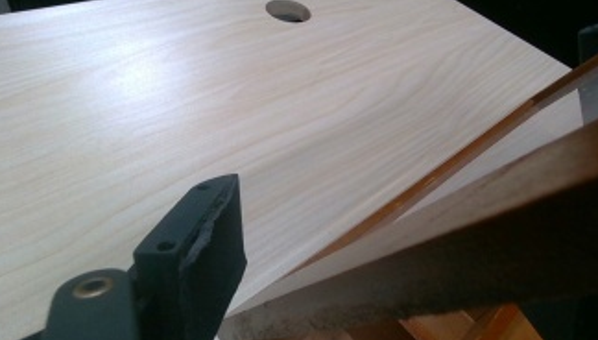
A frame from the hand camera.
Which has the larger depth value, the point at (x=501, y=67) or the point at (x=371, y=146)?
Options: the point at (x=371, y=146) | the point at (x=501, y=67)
the point at (x=501, y=67)

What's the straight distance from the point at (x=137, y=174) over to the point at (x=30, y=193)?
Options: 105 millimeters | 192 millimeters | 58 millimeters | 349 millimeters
58 millimeters

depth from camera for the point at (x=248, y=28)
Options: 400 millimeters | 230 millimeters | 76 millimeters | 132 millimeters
400 millimeters

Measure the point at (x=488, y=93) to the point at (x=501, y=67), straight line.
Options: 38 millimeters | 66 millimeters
66 millimeters

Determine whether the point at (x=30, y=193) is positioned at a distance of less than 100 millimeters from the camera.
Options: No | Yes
No

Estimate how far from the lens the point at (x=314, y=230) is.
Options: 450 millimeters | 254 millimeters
254 millimeters

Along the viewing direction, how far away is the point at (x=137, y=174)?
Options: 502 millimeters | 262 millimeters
262 millimeters

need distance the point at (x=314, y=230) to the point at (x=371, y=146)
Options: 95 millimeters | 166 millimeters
95 millimeters

